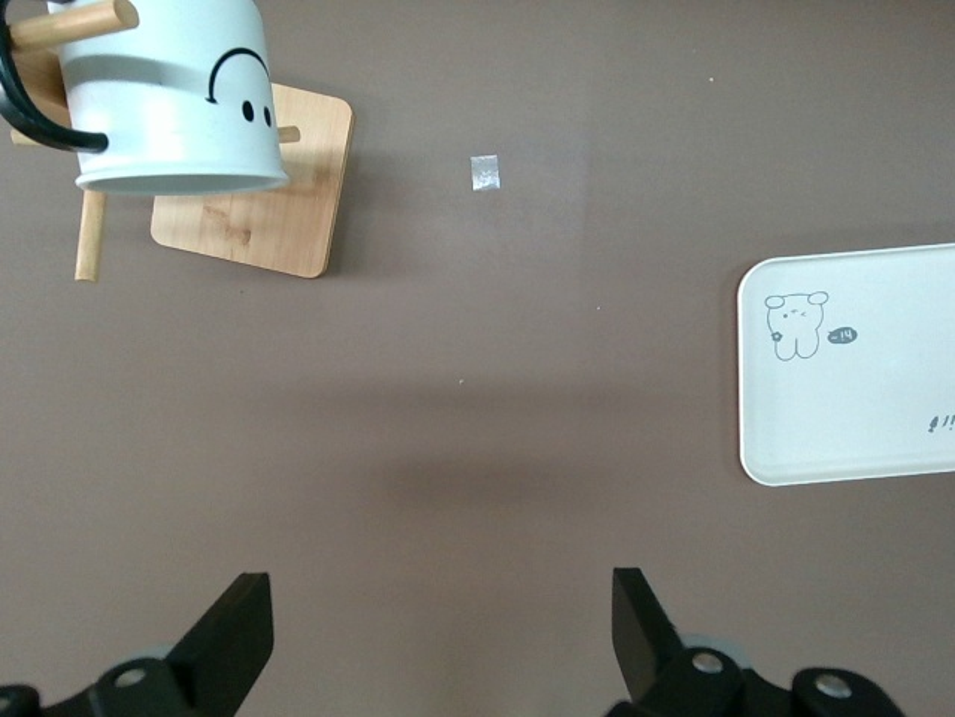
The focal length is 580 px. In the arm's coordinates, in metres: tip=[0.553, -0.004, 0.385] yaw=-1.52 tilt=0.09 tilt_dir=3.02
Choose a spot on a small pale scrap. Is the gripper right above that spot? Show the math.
Small pale scrap: at (485, 175)
Going straight down, the gripper lands at: (477, 358)
Gap right in the picture ~ 0.010 m
Gap up in the picture ~ 0.167 m
Picture right, in the arm's axes = (cos(yaw), sin(yaw)) = (cos(-1.52), sin(-1.52)) = (0.051, -0.999)
Picture up, in the arm's axes = (-sin(yaw), cos(yaw)) = (0.999, 0.051)
Move = gap right * picture right + gap up * picture up = 0.010 * (0.051, -0.999) + 0.167 * (0.999, 0.051) = (0.167, -0.001) m
New position = tip + move = (0.553, -0.004) + (0.167, -0.001) = (0.720, -0.005) m
Distance to move = sqrt(0.167**2 + (-0.001)**2) = 0.167 m
Lined up (within 0.02 m)? 0.167 >= 0.02, so no
